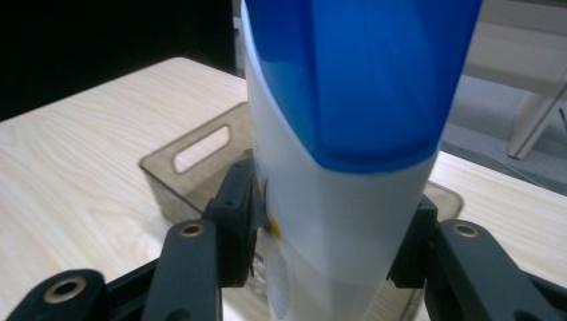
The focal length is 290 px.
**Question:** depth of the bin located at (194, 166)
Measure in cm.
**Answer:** Looks like 34.2 centimeters.

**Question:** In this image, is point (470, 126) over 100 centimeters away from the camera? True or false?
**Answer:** True

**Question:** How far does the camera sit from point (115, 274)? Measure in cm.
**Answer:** About 27.4 centimeters from the camera.

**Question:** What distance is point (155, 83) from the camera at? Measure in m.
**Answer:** Close to 0.562 meters.

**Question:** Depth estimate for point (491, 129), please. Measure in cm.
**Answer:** Somewhere near 166.2 centimeters.

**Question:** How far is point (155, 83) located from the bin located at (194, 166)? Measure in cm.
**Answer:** Around 30.6 centimeters.

